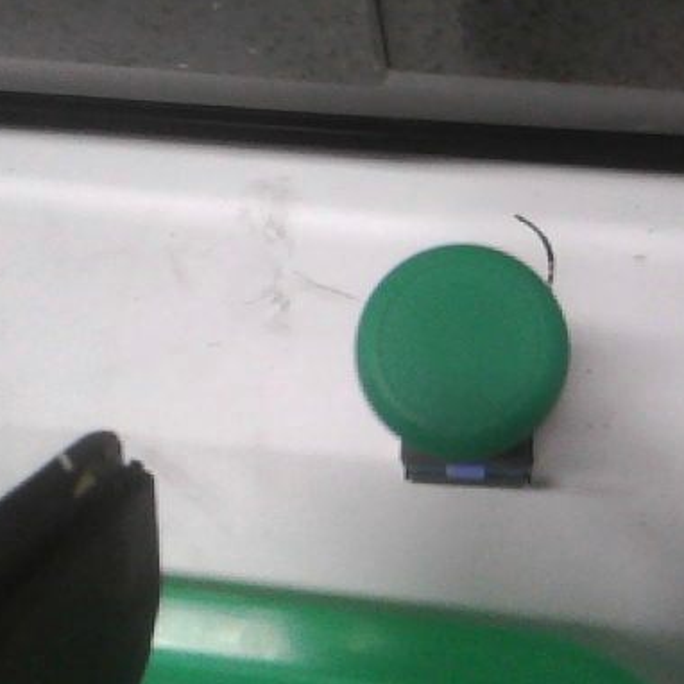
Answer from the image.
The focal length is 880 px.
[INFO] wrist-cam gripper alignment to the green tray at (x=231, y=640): 4.0 cm to the left / 6.6 cm down
